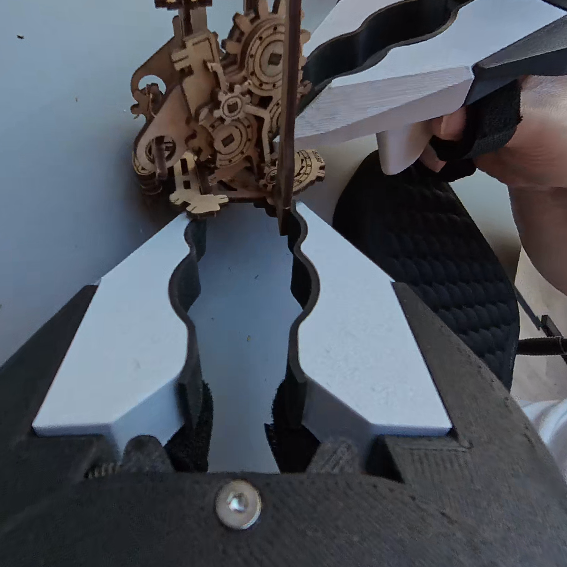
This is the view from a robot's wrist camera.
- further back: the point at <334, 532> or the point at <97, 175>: The point at <97, 175>.
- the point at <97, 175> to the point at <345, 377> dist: 11.8 cm.
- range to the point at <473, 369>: 7.8 cm.
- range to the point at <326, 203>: 21.6 cm.
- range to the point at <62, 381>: 7.0 cm.
